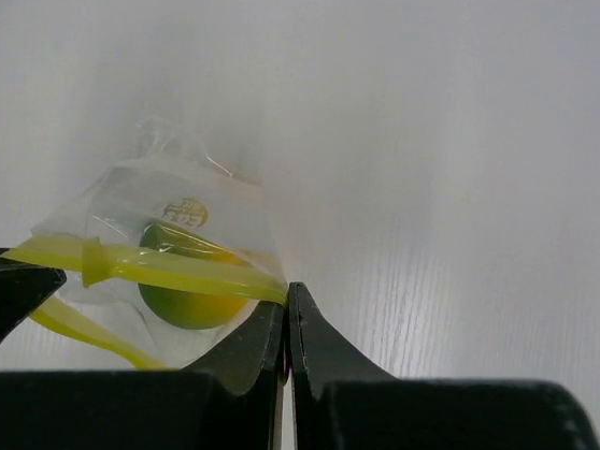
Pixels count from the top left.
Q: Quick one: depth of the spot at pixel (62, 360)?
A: I'd say 28.2 centimeters.
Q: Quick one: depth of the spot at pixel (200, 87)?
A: I'd say 29.7 centimeters.
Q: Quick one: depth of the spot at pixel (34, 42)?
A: I'd say 29.7 centimeters.
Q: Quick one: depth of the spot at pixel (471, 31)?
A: I'd say 30.3 centimeters.
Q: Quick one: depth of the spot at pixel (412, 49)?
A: I'd say 30.1 centimeters.
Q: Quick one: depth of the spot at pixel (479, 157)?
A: I'd say 29.6 centimeters.
